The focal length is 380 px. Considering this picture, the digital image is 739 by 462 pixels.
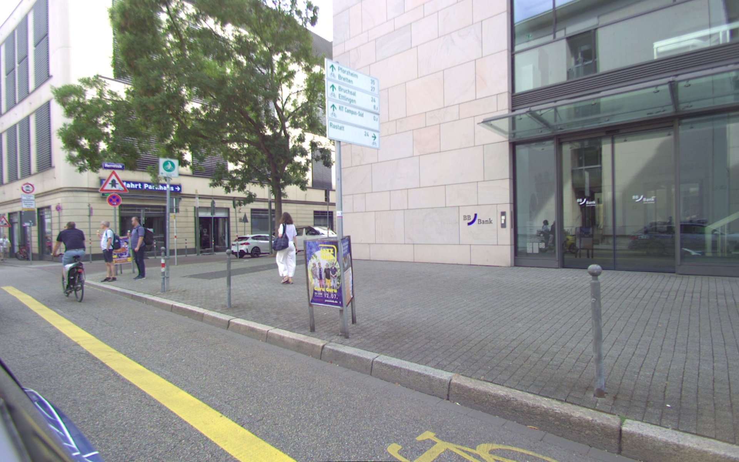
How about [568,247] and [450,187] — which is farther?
[568,247]

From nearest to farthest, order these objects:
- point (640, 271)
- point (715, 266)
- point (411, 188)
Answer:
point (715, 266) < point (640, 271) < point (411, 188)

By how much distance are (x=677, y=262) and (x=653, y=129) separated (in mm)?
2923

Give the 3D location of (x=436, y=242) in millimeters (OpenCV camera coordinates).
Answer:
(2266, 389, 11936)

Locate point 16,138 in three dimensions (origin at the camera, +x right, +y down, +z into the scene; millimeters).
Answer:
(-26027, -6639, 28764)

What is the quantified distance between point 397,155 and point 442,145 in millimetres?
1704

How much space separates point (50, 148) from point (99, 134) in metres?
13.5

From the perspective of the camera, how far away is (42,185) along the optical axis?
24794 millimetres

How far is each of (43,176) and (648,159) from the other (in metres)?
37.7

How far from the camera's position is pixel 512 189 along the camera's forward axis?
10489 millimetres

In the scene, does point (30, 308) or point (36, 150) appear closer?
point (30, 308)

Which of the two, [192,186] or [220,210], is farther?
[220,210]

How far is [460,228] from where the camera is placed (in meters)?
11.4

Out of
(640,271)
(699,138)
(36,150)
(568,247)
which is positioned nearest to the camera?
(640,271)

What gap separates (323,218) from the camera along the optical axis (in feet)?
132

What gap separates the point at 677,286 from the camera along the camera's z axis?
6.99m

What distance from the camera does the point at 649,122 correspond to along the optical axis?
8612mm

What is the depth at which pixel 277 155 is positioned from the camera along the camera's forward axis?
57.6ft

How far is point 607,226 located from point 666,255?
18115 mm

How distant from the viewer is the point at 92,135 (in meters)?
14.9

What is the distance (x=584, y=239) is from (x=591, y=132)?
8.03 metres

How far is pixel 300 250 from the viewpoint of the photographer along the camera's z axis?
30.0 feet

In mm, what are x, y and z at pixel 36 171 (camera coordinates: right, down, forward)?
(-22295, -3872, 26143)
